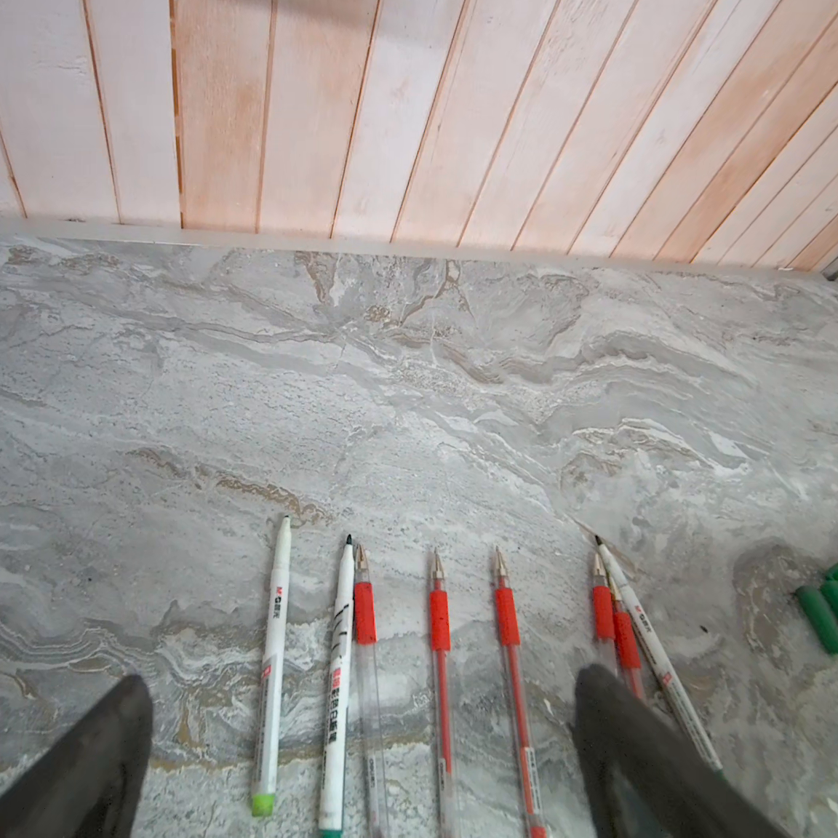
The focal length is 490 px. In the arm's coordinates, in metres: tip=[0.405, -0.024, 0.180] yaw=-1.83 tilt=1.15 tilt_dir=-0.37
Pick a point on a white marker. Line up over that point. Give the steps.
White marker: at (272, 669)
Going straight down, the gripper lands at: (282, 765)
Error right in the image: about -0.009 m
Error up in the image: about 0.036 m
Image right, in the arm's axes = (cos(yaw), sin(yaw)) = (cos(-1.83), sin(-1.83)) = (-0.256, -0.967)
Image up, in the arm's axes = (-sin(yaw), cos(yaw)) = (0.967, -0.256)
Move = error right * image right + error up * image up = -0.009 * (-0.256, -0.967) + 0.036 * (0.967, -0.256) = (0.037, -0.001) m
Goal = tip + move = (0.405, -0.024) + (0.037, -0.001) = (0.442, -0.025) m
Distance to move = sqrt(0.037^2 + (-0.001)^2) = 0.037 m
Lined up before moving (within 0.02 m)? 0.037 >= 0.02, so no
